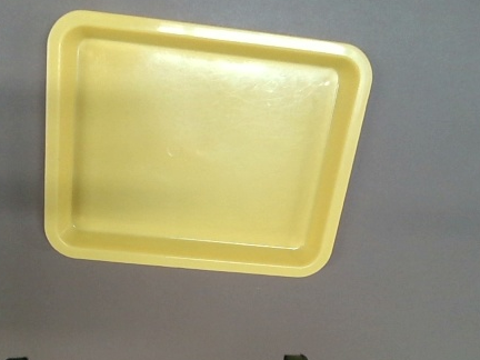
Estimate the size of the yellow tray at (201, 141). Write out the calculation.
Physical span ≈ 32.8 cm
Edges: (47, 131), (351, 161)
Span in pixels = √((351 - 47)² + (161 - 131)²) = 305 px
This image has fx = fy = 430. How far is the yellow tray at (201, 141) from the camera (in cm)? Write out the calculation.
Distance from the camera = focal length · physical span / span in pixels = 430 · 32.8 / 305 = 46.2 cm
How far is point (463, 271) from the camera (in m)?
0.545
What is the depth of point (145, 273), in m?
0.533
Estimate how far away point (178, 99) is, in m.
0.470
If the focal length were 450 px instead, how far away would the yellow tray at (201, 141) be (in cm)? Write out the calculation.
Distance from the camera = focal length · physical span / span in pixels = 450 · 32.8 / 305 = 48.4 cm
